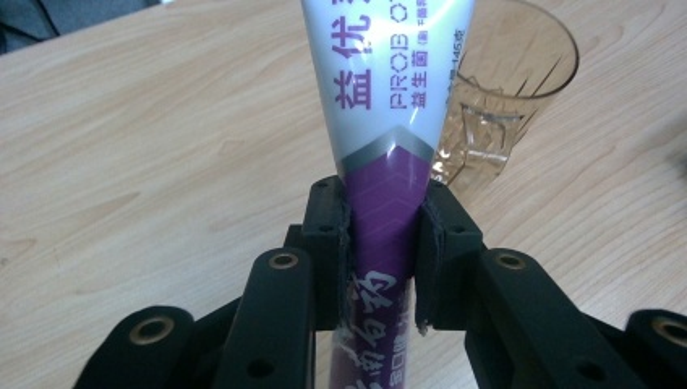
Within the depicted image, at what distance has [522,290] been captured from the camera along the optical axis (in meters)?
0.064

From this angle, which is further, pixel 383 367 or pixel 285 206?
pixel 285 206

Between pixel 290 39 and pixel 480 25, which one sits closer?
pixel 480 25

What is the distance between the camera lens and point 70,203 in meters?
0.253

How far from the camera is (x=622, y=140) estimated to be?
286 millimetres

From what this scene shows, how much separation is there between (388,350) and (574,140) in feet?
0.889

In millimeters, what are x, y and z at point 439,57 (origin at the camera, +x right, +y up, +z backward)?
(21, 30, -77)

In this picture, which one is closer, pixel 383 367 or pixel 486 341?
pixel 486 341

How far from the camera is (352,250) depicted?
9.2 centimetres

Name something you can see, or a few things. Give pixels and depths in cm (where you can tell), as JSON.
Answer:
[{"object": "tube", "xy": [381, 122], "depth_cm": 8.1}, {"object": "mug", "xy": [507, 89]}]

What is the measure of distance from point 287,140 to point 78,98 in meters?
0.183

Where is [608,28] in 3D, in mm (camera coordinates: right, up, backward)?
(260, 163, -342)

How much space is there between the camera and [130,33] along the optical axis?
0.328m

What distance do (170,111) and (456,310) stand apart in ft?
0.934

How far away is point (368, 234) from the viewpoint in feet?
0.293

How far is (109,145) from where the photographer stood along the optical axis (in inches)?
10.80

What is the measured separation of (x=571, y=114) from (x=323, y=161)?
0.703ft

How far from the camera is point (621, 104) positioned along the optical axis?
0.302 metres
